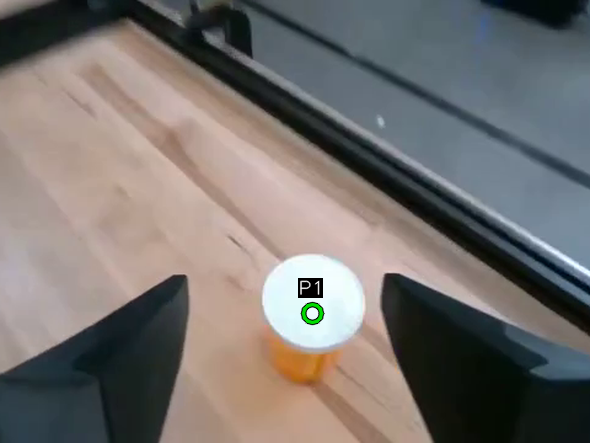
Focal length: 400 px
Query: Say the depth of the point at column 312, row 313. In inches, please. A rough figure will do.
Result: about 7 inches
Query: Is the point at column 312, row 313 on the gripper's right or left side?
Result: right
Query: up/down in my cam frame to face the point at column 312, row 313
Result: down
